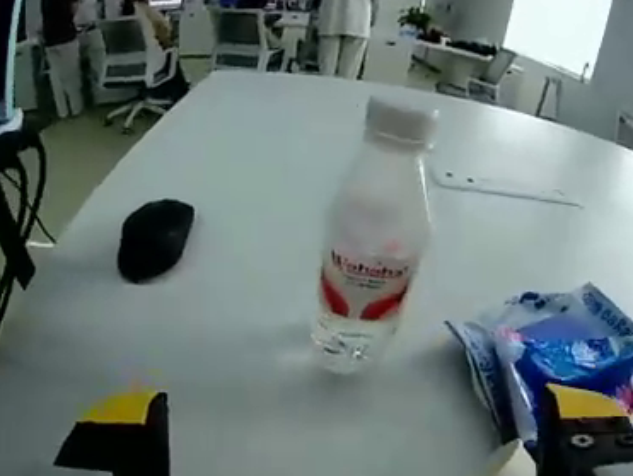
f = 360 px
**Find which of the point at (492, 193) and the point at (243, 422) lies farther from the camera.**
the point at (492, 193)

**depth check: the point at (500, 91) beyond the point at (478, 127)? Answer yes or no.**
Yes.

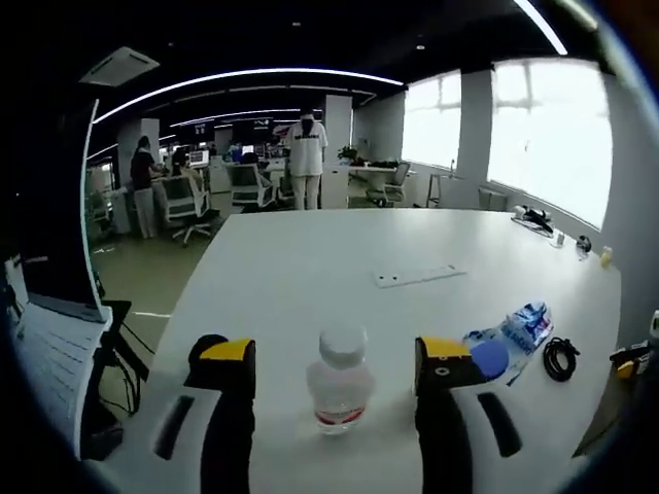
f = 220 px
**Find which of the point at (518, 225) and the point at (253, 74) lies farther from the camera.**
the point at (253, 74)

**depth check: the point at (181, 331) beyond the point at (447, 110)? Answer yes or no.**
No.

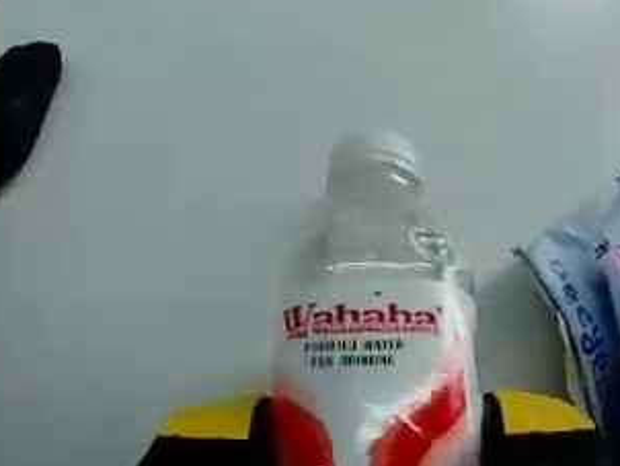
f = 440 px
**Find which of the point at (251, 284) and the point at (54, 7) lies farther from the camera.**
the point at (54, 7)

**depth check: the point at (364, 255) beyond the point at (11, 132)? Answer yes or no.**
No.

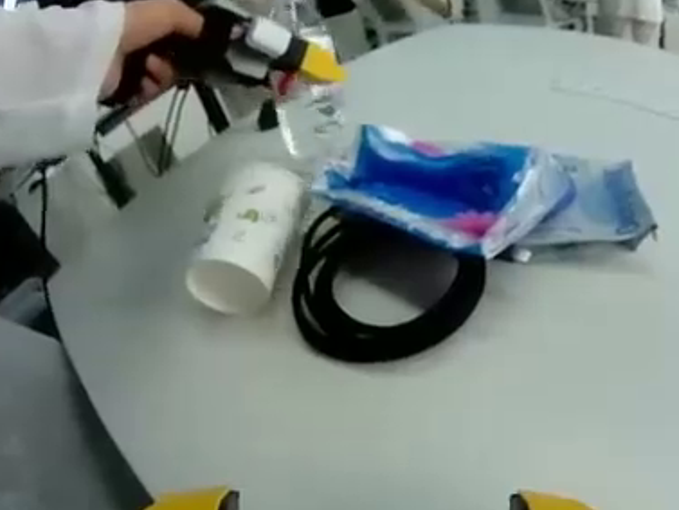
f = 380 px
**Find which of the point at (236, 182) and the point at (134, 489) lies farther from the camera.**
the point at (236, 182)

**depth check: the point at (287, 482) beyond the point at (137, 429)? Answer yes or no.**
No.

